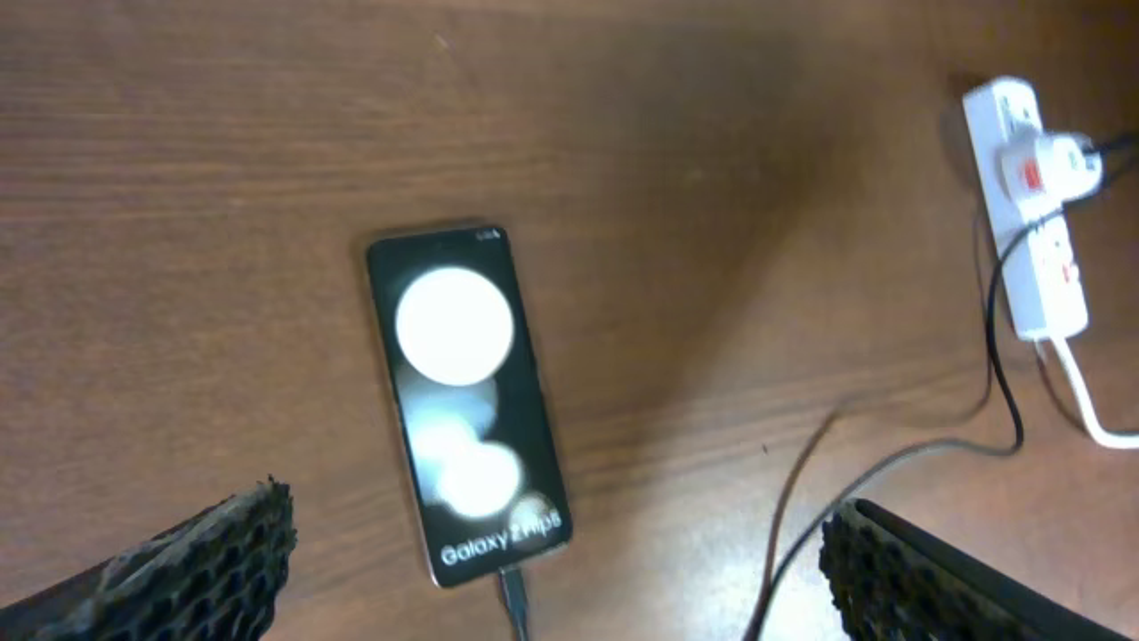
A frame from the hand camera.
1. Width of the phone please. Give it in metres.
0.070 m
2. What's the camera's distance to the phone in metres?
0.277 m
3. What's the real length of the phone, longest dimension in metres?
0.165 m
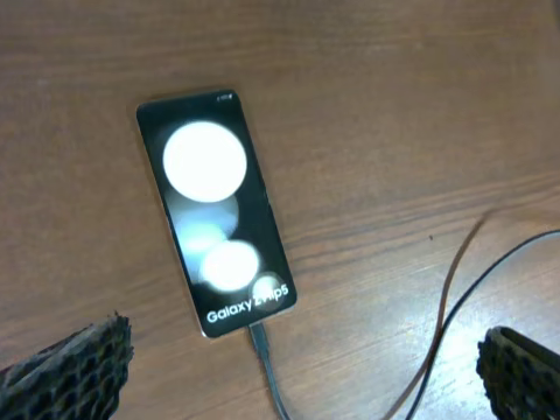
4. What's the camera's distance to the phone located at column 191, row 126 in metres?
0.263 m
